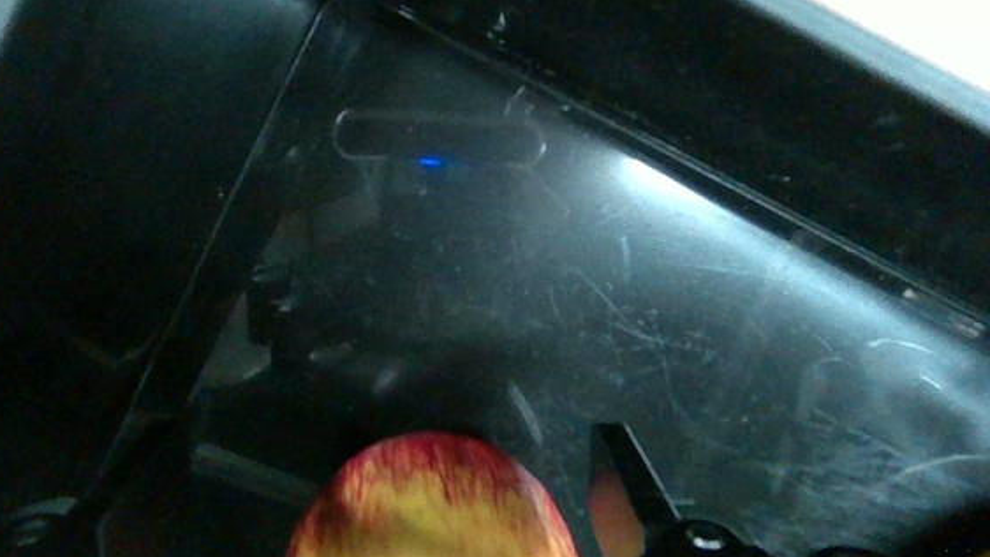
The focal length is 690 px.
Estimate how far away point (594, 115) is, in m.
0.168
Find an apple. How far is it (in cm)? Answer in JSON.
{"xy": [432, 526], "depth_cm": 12.7}
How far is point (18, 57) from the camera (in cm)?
7.8
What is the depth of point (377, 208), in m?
0.174
